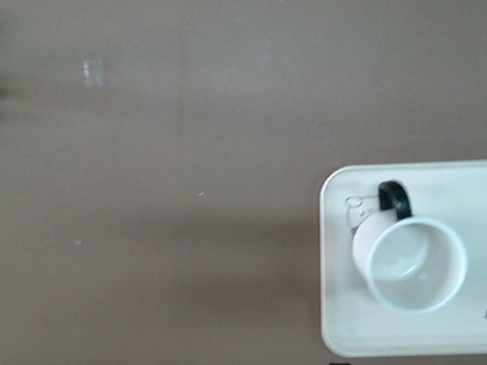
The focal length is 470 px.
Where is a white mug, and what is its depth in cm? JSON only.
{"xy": [409, 257], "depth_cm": 51.6}
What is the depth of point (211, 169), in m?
0.511
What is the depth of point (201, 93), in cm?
50.0
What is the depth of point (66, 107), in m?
0.506
